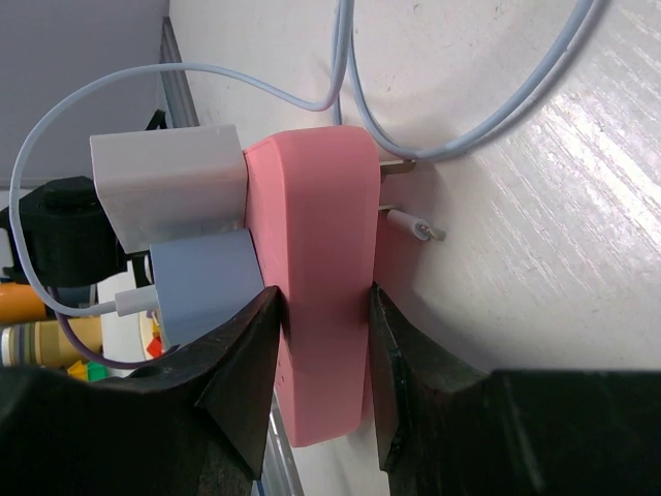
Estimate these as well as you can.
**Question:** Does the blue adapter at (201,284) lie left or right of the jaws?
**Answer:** left

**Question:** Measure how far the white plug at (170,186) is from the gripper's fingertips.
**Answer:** ~0.072 m

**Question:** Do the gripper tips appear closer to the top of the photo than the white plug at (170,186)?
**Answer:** no

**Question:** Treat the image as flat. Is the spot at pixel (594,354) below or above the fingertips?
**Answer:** below

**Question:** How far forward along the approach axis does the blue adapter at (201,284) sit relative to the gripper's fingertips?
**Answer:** ~0.014 m

